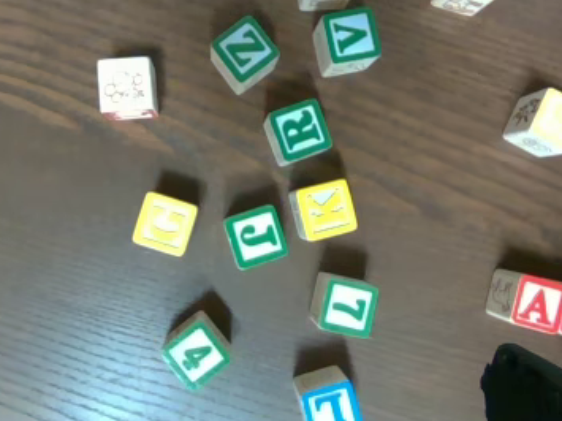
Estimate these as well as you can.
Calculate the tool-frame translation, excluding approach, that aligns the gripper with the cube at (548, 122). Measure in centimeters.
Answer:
The in-plane displacement from the gripper axis to the cube at (548, 122) amounts to 18.5 centimeters to the right and 2.2 centimeters down.
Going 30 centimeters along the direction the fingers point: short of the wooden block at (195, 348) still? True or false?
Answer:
false
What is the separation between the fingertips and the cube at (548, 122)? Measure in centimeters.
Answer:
Something like 28.5 centimeters.
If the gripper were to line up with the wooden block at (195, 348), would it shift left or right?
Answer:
That's left.
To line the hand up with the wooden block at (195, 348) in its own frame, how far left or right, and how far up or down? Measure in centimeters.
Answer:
You'd move 2.0 centimeters to the left and 13.2 centimeters down.
